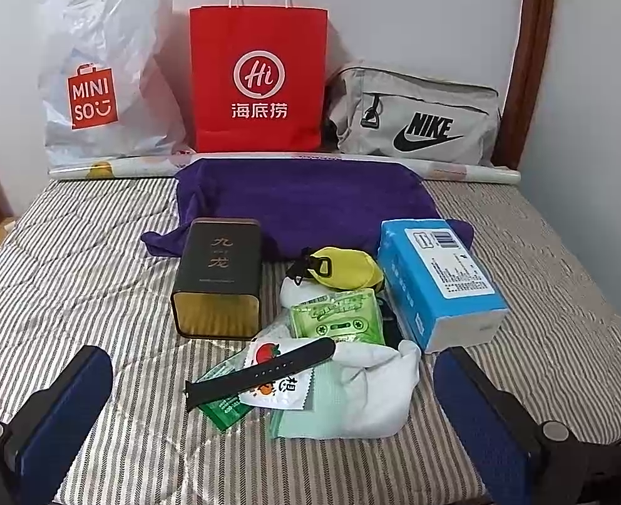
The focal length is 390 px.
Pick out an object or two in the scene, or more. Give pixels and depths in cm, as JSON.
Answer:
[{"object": "yellow pouch", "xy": [343, 268], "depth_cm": 34.2}, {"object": "purple towel", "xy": [312, 199], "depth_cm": 57.4}]

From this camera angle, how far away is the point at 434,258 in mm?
393

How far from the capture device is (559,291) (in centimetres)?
46.6

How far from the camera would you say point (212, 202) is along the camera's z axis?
0.53 m

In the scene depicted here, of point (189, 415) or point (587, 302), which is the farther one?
point (587, 302)

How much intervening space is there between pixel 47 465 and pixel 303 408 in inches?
9.40

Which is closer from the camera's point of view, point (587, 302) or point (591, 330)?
point (591, 330)

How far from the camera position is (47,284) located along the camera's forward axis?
381 millimetres

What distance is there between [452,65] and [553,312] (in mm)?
576

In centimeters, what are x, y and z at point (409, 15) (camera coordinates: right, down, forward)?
(21.2, -47.5, 65.6)

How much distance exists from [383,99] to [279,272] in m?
0.39

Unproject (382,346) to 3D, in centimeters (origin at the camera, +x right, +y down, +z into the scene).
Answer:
(6.1, 7.8, 31.0)

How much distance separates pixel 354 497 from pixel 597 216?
69.0 centimetres

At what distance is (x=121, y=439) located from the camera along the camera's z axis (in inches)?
10.21

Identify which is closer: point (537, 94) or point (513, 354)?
point (513, 354)

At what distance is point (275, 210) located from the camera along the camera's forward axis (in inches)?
21.25

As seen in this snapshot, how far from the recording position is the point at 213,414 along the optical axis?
0.29 m

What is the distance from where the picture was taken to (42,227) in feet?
1.52
